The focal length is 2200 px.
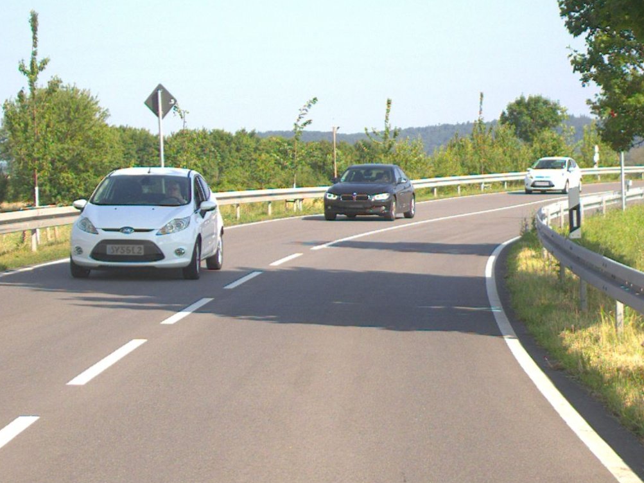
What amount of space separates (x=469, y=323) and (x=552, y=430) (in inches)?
333

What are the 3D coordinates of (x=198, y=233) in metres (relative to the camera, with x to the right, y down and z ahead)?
(-1.65, -0.11, 29.43)

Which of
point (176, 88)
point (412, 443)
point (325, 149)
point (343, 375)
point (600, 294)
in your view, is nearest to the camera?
point (412, 443)

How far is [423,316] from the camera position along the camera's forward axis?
883 inches

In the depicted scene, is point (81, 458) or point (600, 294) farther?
point (600, 294)

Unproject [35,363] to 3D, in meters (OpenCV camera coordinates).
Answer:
(-2.20, 0.93, 16.97)

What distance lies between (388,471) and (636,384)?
425 cm

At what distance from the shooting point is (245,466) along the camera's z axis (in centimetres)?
1131

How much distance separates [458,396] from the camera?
48.7ft

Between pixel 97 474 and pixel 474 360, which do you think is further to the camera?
pixel 474 360

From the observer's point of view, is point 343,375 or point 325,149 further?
point 325,149

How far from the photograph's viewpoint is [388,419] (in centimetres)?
1349

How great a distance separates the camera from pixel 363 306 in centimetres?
2397

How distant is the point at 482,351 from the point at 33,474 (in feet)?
26.0

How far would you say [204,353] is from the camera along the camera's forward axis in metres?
17.9

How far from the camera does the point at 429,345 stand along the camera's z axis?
1893 cm

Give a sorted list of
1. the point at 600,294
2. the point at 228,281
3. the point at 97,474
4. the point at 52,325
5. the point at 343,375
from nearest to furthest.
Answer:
the point at 97,474 → the point at 343,375 → the point at 52,325 → the point at 600,294 → the point at 228,281

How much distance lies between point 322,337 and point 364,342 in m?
0.48

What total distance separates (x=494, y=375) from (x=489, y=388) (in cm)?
102

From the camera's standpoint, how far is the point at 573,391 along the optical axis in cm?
1519

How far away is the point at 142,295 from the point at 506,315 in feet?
15.0

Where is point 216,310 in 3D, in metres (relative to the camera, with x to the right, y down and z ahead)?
(-1.11, 0.72, 23.06)

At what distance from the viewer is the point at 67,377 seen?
51.8 ft
